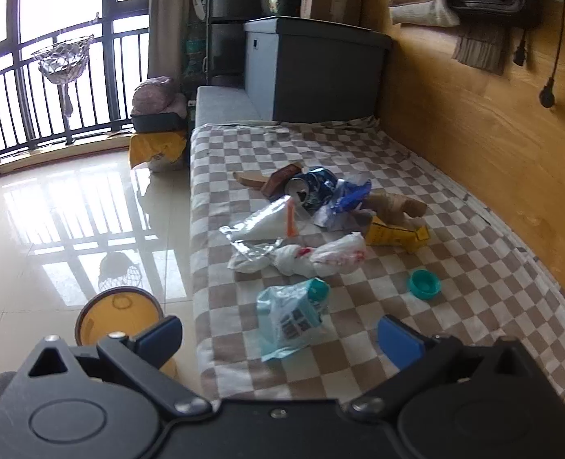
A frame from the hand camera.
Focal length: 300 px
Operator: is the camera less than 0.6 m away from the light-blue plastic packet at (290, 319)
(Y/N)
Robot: Y
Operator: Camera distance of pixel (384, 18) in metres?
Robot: approximately 0.797 m
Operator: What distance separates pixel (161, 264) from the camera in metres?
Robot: approximately 1.179 m
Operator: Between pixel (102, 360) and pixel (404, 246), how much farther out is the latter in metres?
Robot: approximately 0.417 m
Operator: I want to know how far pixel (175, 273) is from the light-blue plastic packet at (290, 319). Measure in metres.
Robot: approximately 0.937 m
